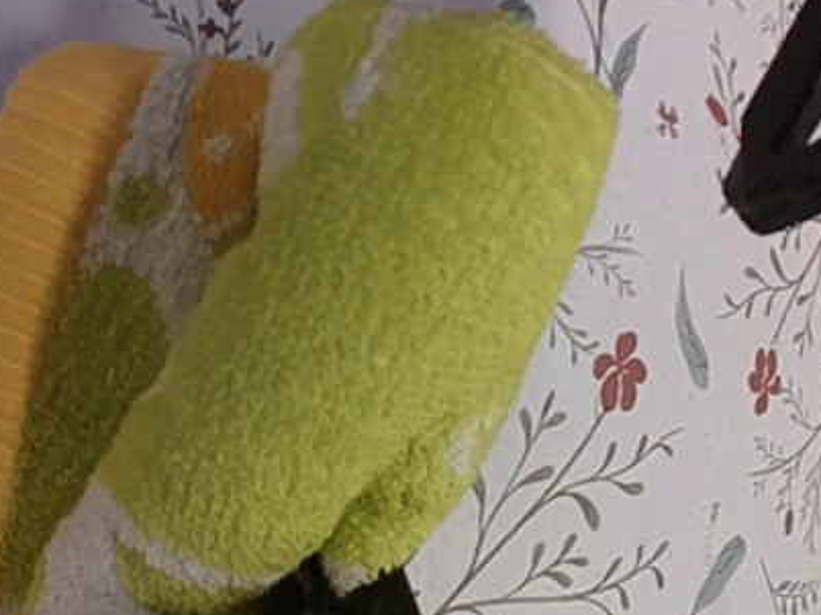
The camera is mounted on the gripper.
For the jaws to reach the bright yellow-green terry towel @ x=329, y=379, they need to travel 1 mm left, 43 mm up and 6 mm back.
